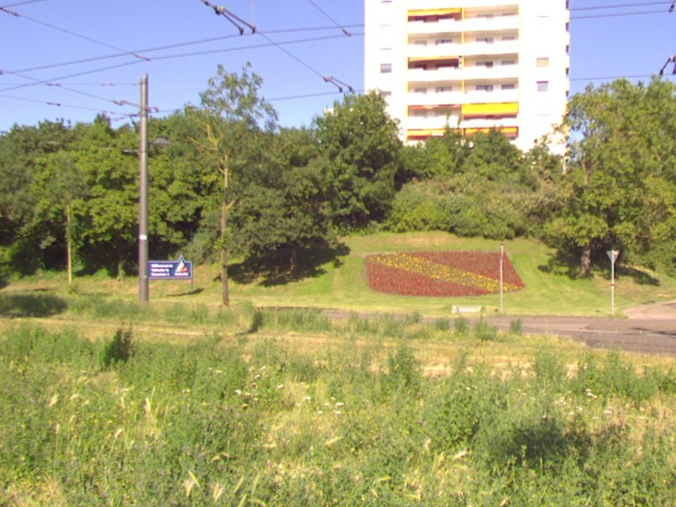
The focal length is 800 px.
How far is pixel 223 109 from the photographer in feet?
85.4

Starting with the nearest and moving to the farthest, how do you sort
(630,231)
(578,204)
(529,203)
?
(630,231), (578,204), (529,203)

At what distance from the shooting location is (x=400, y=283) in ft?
148

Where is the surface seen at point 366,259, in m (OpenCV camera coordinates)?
(1.93, 0.34, 50.78)

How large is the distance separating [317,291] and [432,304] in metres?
8.07

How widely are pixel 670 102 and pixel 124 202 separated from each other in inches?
1939

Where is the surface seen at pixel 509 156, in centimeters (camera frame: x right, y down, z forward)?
(1348, -736, 6135)

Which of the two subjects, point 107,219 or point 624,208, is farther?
point 107,219

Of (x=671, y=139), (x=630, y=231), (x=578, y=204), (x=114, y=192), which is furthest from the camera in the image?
(x=671, y=139)

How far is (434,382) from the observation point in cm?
910

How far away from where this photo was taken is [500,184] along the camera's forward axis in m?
58.5

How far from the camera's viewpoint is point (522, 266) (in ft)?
159

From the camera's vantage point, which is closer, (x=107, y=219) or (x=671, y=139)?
(x=107, y=219)

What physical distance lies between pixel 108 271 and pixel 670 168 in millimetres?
48013

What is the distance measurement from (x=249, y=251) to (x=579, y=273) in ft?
70.7

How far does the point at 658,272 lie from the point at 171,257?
35.5 metres

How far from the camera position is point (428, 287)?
4388 centimetres

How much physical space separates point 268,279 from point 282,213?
248 inches

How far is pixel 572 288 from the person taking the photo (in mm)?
45069

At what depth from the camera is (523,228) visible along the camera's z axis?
173 feet

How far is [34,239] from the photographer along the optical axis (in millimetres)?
62799

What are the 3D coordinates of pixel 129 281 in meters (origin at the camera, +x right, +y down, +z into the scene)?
(-14.46, 1.90, 57.49)

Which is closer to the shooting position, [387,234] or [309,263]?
[309,263]
